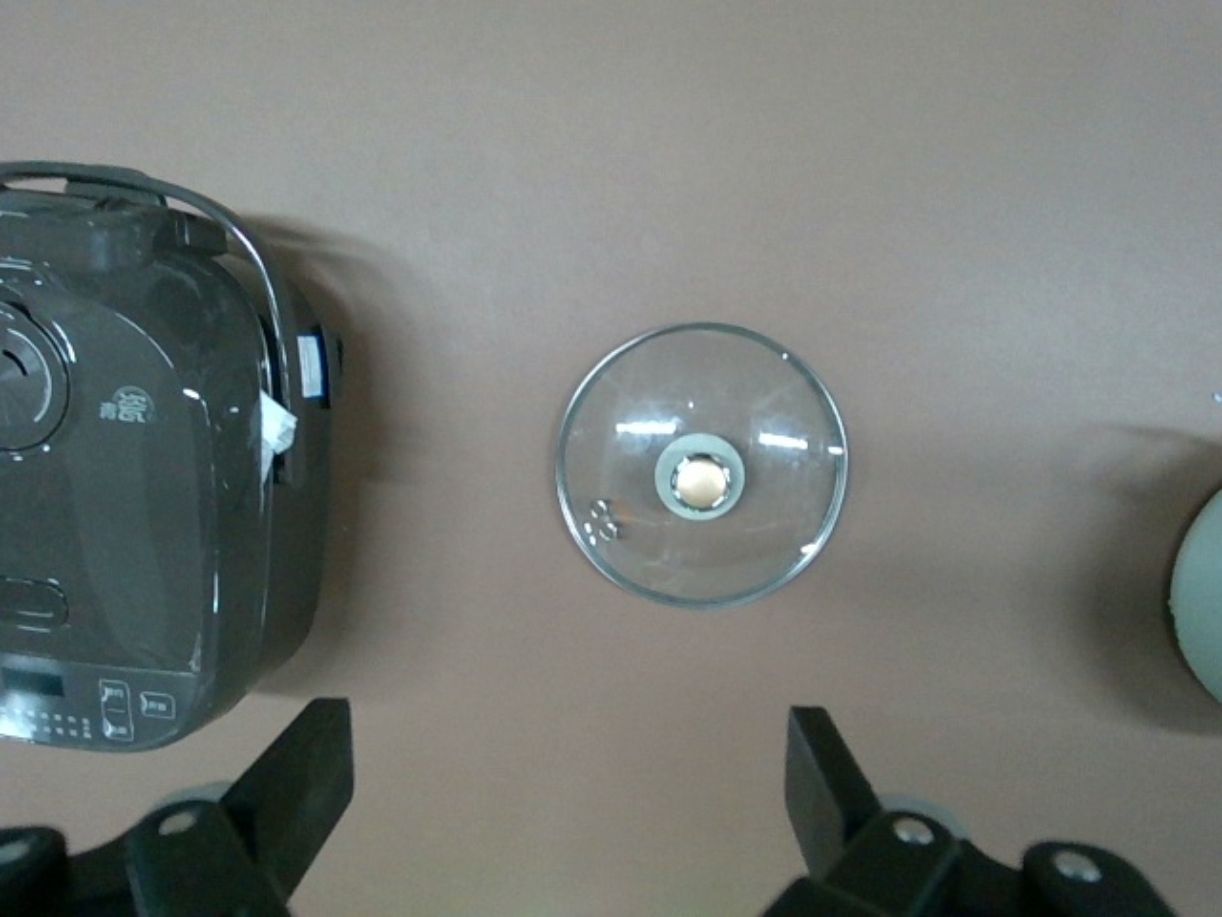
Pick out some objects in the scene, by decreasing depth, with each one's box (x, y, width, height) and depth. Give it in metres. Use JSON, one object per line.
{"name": "glass pot lid", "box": [556, 323, 292, 285], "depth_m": 0.579}
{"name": "black rice cooker", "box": [0, 162, 340, 589], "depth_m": 0.426}

